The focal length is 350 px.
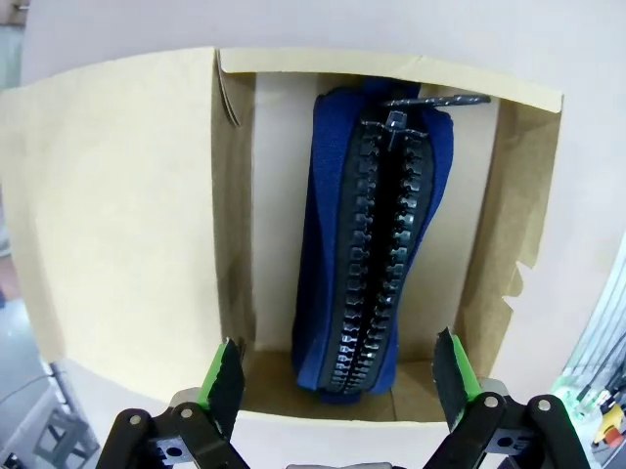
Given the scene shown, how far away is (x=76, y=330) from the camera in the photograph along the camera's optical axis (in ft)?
0.783

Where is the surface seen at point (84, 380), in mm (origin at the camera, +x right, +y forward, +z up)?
(-290, 358, -177)

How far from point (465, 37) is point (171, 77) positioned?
0.200 m

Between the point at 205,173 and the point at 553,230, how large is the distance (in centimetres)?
28.0

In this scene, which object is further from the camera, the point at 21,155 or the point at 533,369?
the point at 533,369

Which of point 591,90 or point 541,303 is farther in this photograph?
point 541,303

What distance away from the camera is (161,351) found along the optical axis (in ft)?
0.723

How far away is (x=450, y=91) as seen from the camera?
8.25 inches

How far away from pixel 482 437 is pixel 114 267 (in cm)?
21.8

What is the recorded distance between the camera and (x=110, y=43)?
0.220 meters

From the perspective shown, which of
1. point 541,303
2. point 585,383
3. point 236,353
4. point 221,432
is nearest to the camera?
point 221,432

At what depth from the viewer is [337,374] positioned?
0.667ft

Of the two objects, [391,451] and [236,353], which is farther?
[391,451]

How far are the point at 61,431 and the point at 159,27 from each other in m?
2.517

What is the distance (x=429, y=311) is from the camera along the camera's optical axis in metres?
0.294

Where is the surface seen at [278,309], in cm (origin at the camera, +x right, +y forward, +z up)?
(-3.1, 29.8, -5.9)

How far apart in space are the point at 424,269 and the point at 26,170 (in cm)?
32.3

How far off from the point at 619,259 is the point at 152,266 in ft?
2.051

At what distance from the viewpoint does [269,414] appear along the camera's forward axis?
0.751 ft

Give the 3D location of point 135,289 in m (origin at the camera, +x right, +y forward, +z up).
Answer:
(-0.114, 0.206, -0.031)

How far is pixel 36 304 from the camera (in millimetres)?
239

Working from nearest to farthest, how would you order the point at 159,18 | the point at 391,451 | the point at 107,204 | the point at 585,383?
1. the point at 107,204
2. the point at 159,18
3. the point at 391,451
4. the point at 585,383

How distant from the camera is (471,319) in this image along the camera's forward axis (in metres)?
0.257
